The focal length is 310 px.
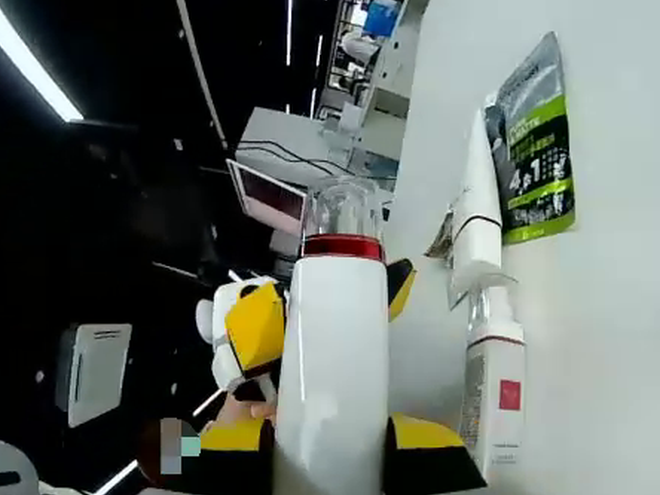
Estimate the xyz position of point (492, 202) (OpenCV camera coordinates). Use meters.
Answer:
(0.114, -0.034, 0.198)

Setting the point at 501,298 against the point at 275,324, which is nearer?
the point at 275,324

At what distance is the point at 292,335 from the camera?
9.8 cm

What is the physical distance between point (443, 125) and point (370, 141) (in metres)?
3.394

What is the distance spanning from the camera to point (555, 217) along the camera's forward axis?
0.477 feet

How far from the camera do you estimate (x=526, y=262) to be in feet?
0.544

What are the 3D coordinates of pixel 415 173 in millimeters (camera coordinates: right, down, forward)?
(143, -128, 508)

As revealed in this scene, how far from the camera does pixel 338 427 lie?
0.272 ft

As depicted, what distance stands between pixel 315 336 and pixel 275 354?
39 mm

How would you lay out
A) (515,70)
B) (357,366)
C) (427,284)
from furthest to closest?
(427,284)
(515,70)
(357,366)

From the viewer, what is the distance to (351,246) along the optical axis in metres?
0.110

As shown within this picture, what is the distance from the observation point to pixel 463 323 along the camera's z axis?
227 millimetres

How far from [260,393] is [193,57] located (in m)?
3.818

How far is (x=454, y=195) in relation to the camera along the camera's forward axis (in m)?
0.319

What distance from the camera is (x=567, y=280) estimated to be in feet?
0.414

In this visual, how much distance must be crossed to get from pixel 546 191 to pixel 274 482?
0.201 meters

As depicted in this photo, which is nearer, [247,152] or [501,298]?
[501,298]
